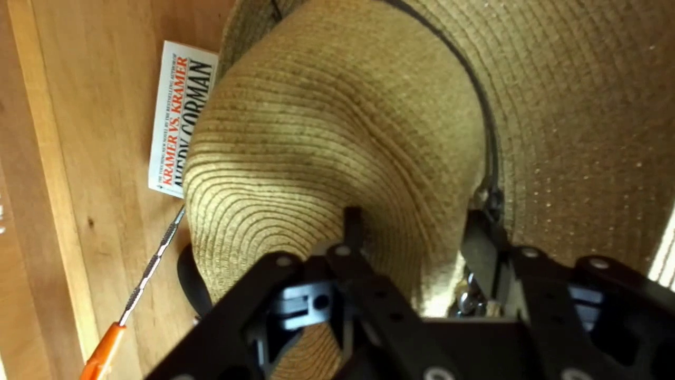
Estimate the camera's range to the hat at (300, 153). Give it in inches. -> 6.2 in
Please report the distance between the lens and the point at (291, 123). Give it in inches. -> 6.1 in
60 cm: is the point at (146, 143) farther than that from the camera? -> nope
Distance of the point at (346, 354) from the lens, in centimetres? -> 10.4 cm
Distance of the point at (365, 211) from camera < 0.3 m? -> yep
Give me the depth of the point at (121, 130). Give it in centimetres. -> 30.4 cm
